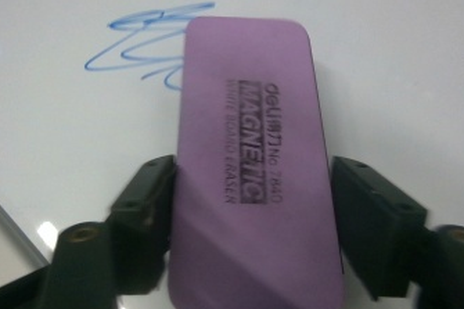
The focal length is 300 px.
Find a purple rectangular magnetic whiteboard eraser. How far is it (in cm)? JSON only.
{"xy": [256, 270], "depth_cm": 8.2}
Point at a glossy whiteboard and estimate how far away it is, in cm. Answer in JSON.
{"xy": [54, 75], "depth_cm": 16.8}
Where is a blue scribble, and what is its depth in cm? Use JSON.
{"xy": [154, 27], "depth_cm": 17.2}
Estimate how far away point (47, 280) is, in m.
0.053
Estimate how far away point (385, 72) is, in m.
0.142
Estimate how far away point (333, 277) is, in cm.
8.2
